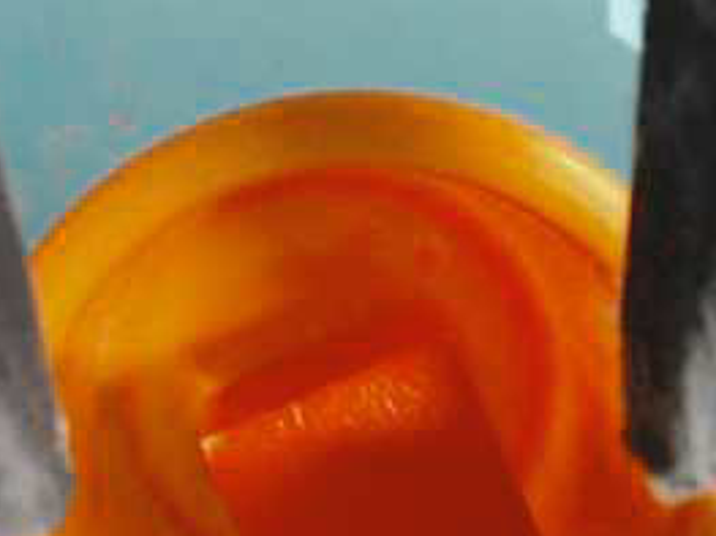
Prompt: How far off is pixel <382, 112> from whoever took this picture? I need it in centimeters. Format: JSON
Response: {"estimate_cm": 10.8}

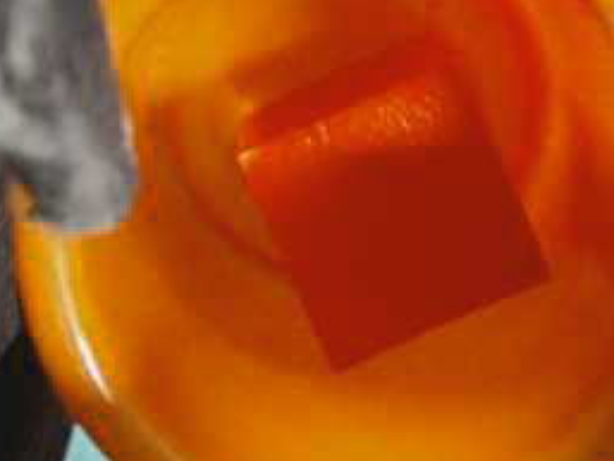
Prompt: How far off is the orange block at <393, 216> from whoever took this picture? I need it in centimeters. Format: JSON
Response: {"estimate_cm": 11.5}

